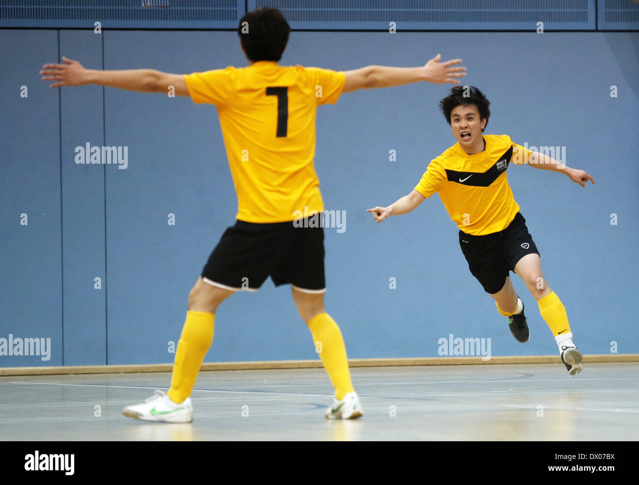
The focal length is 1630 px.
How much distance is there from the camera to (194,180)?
49.8 ft

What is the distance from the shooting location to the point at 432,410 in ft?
25.5

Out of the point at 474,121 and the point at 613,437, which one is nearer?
the point at 613,437

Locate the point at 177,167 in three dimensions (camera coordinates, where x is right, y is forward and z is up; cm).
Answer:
(-132, 1512, 69)

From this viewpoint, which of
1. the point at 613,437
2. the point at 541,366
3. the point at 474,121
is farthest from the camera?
the point at 541,366

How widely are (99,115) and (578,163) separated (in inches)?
182

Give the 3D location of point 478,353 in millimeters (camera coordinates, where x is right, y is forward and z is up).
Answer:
(1511, 15453, -1051)

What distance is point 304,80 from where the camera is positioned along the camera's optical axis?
6.92 m

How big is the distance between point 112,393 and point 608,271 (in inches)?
270

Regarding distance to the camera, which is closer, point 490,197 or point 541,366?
point 490,197

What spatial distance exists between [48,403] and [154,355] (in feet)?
18.8

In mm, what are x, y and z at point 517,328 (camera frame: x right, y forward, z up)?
(1431, 11734, -621)

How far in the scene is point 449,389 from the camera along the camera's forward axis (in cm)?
1017

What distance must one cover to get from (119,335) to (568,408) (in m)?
7.84

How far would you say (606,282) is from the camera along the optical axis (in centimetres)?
1578

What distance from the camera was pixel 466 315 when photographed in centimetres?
1552

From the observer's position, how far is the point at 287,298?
1531 centimetres

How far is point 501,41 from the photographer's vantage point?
51.8 ft

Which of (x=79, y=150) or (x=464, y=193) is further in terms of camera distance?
(x=79, y=150)

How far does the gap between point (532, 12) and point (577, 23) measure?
1.50 ft

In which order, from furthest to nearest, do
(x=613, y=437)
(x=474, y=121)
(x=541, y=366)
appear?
1. (x=541, y=366)
2. (x=474, y=121)
3. (x=613, y=437)

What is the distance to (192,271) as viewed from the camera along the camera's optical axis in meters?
15.1

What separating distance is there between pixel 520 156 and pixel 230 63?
541 centimetres
